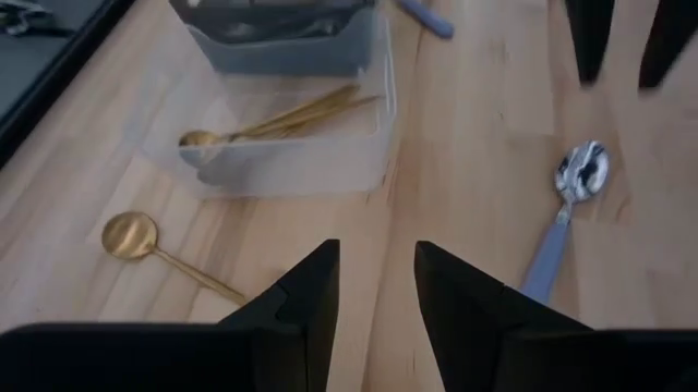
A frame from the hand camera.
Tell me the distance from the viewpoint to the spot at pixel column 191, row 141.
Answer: around 0.312 meters
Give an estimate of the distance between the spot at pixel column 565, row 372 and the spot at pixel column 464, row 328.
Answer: around 0.029 meters
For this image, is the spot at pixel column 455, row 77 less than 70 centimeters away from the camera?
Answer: yes
